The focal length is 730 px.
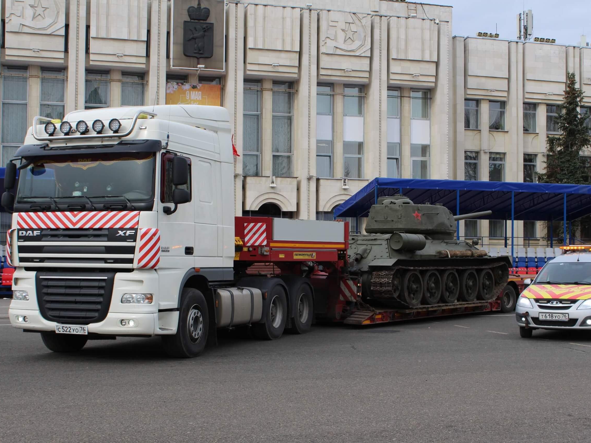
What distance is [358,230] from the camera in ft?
116

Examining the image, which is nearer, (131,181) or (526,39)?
(131,181)

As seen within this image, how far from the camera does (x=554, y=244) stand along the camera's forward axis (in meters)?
42.7

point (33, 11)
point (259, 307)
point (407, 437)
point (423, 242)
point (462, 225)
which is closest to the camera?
point (407, 437)

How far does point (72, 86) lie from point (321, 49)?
1188cm

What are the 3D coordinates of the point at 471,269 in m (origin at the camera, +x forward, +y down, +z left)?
(19.14, 1.25, -4.58)

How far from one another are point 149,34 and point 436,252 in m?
21.7

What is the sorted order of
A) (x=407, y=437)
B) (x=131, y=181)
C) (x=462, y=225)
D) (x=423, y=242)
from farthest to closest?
(x=462, y=225), (x=423, y=242), (x=131, y=181), (x=407, y=437)

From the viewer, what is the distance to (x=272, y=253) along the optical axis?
1287cm

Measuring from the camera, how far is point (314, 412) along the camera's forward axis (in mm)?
7112

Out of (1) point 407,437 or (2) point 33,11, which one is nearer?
(1) point 407,437

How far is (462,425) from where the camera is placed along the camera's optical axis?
6682 mm

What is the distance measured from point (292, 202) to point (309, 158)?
231 cm

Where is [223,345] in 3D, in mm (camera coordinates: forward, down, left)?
(12281, 2069, 1199)

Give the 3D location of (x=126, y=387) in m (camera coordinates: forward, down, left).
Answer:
(8.29, 1.87, 1.91)

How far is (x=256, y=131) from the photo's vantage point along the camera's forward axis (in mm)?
36669

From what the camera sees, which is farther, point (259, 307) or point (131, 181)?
point (259, 307)

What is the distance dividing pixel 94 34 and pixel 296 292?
23.9 metres

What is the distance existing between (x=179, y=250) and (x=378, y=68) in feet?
93.5

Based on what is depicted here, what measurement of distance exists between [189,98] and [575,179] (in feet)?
70.8

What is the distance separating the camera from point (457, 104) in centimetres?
4110

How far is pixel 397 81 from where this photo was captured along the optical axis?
37405mm

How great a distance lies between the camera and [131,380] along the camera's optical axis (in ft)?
28.6
